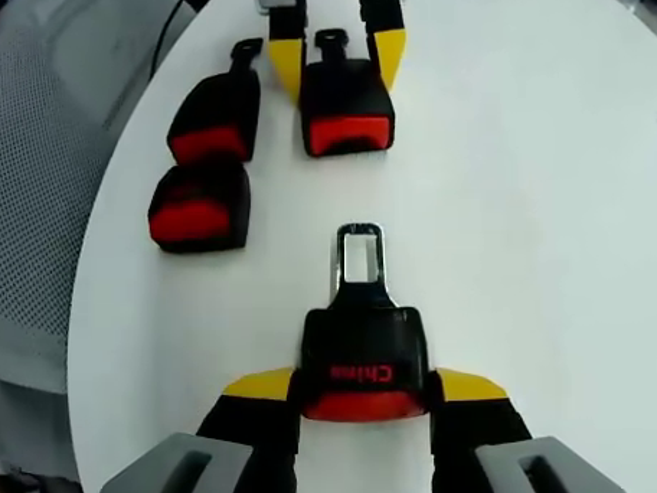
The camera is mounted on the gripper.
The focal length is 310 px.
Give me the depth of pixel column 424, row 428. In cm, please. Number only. 12.1
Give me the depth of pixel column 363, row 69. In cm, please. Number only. 16.9
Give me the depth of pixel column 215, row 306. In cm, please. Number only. 15.0
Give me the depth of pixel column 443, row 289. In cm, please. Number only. 14.5
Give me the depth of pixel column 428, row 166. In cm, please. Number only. 17.2
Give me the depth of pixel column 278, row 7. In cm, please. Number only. 14.4
